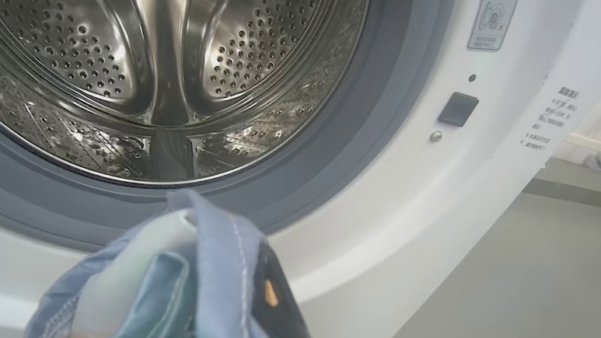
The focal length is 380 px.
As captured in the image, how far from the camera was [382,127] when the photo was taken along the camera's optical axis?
0.261 metres

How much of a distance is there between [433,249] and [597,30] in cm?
18.0

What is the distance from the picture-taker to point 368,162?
27.2 centimetres

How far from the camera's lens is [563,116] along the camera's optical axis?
0.266m

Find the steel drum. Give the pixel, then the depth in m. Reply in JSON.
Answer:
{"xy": [148, 33], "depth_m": 0.475}

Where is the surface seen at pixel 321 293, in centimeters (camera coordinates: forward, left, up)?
(33.0, -1.8, -10.8)

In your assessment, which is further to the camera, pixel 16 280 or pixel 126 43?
pixel 126 43

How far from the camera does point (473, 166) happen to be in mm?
295

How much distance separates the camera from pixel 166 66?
51.0cm

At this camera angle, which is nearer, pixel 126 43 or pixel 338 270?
pixel 338 270

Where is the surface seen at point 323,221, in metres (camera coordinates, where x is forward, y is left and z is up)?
(0.293, -0.017, -0.040)

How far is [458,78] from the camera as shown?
249 millimetres

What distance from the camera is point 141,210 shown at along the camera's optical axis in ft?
0.925

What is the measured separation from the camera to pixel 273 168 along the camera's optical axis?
0.324 meters

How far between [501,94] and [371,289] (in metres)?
0.179

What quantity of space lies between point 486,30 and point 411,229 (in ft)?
0.507

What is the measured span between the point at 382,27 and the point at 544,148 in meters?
0.140

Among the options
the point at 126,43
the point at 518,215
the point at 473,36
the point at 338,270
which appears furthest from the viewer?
the point at 518,215
